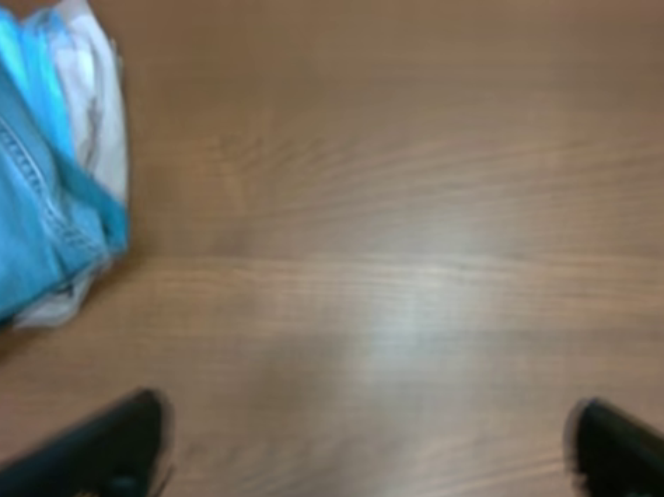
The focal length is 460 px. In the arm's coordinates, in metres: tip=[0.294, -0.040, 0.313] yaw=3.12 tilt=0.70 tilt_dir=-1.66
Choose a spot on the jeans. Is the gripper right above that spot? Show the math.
Jeans: pixel (24, 223)
Spot straight below the gripper: (348, 376)
Gap right in the picture ≈ -0.218 m
Gap up in the picture ≈ 0.097 m
Picture right, in the arm's axes = (cos(yaw), sin(yaw)) = (cos(3.12), sin(3.12)) = (-1.000, 0.022)
Picture up, in the arm's axes = (-sin(yaw), cos(yaw)) = (-0.022, -1.000)
Move = gap right * picture right + gap up * picture up = -0.218 * (-1.000, 0.022) + 0.097 * (-0.022, -1.000) = (0.216, -0.102) m
Target = tip + move = (0.294, -0.040) + (0.216, -0.102) = (0.510, -0.142) m
Length of the move = sqrt(0.216^2 + (-0.102)^2) = 0.239 m
Lined up (within 0.02 m)? 0.239 >= 0.02, so no
